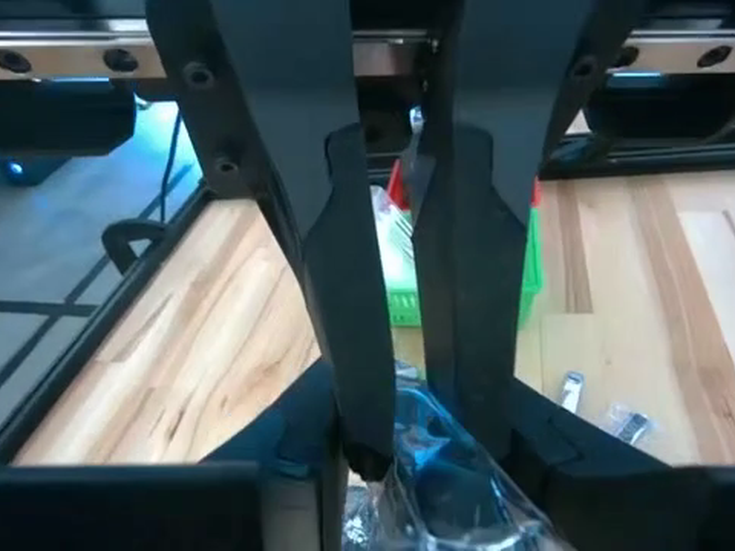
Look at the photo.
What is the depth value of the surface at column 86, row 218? 104.2 in
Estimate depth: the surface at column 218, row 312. 20.7 in
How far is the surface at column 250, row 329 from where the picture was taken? 19.6 in
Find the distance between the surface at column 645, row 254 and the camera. 18.3 in
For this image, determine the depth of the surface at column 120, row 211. 102.7 in
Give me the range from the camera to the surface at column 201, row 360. 18.8 in
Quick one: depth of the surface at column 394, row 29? 3.7 in
